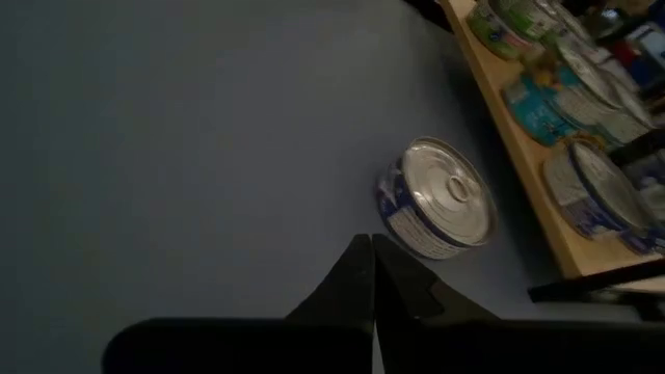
Quick one: how much further out is the spot at 417,82 than the spot at 211,41 (millimeters)? A rough figure will do. Answer in JSON.
Answer:
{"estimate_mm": 128}
So how much further back is the spot at 254,96 than the spot at 15,165, then (millimeters)? A rough figure will do. Answer in JSON.
Answer:
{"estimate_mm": 89}
What's the distance from my viewpoint to the spot at 404,232 (millimeters)? A rough figure will do. Answer in JSON.
Answer:
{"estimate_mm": 219}
Give me the range from the camera to the spot at 451,84. (in millimeters) A rough figure will do. Answer in JSON.
Answer:
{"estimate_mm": 403}
